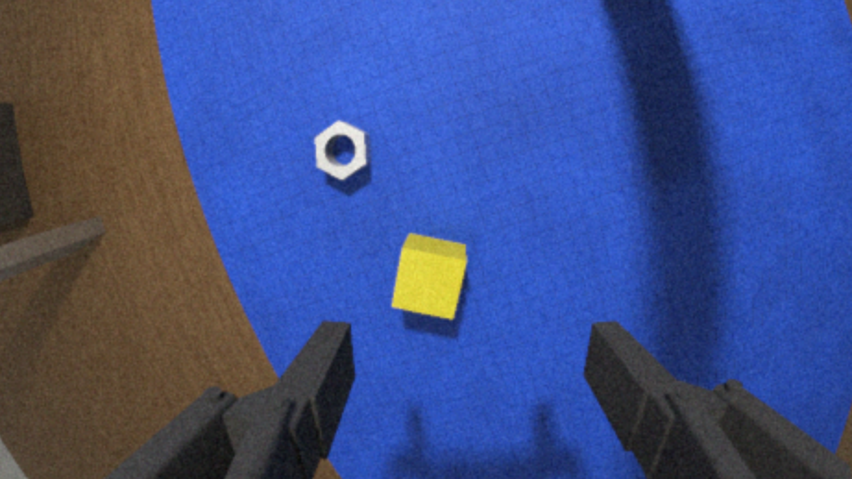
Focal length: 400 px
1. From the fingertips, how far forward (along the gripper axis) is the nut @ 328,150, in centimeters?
About 14.1 cm
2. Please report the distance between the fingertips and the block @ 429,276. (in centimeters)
About 11.3 cm
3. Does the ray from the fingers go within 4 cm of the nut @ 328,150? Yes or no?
No
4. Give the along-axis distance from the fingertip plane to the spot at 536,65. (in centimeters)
About 14.7 cm
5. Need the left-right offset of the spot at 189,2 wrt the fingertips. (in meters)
Left by 0.209 m
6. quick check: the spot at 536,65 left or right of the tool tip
Right
